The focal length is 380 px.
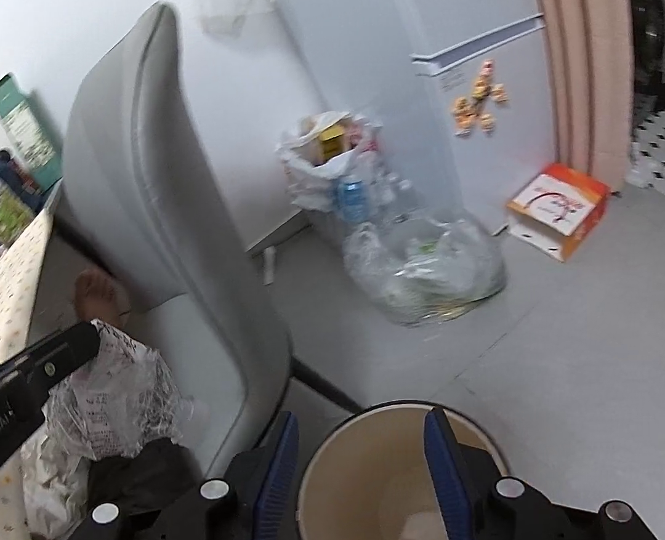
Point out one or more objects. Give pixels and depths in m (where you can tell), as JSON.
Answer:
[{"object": "white trash bag", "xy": [322, 157]}, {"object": "orange box", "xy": [555, 212], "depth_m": 0.875}, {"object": "white scrap", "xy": [417, 529], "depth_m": 0.473}, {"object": "fridge", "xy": [470, 52], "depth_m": 0.668}]

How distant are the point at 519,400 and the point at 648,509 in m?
0.398

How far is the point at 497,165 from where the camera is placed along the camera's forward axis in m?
0.878

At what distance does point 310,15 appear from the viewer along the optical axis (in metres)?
0.815

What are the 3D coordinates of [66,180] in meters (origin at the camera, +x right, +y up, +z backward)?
(-0.496, 0.184, -0.565)

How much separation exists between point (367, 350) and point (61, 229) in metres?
0.818

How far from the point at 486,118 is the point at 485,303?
1.514 ft

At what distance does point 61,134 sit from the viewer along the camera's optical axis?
0.803 meters

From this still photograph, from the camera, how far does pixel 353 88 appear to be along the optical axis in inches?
36.83

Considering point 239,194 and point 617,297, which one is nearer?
point 617,297

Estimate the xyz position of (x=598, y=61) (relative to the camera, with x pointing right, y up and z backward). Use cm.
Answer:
(62.9, 54.7, -65.7)

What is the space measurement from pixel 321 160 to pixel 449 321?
57.0cm

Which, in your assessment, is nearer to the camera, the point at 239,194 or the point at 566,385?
the point at 566,385

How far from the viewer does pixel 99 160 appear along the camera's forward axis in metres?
0.543

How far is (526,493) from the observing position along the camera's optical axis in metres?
0.063

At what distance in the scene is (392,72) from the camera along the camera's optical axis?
0.759 metres

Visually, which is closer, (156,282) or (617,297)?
(156,282)

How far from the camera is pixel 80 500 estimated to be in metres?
0.141
